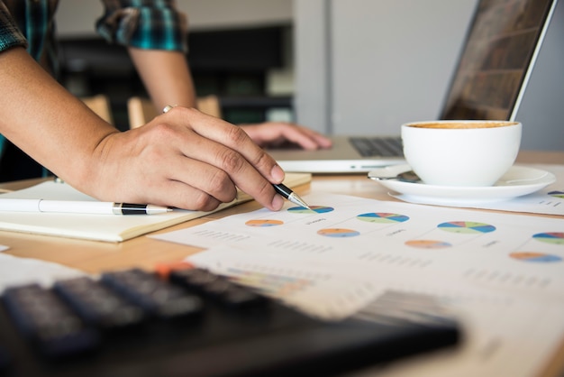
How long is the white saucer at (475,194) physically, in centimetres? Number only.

15

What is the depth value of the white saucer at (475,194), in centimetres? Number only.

69

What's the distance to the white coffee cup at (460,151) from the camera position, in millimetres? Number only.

701

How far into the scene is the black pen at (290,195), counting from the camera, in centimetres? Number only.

70

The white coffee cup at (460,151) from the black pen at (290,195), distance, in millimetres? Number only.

138

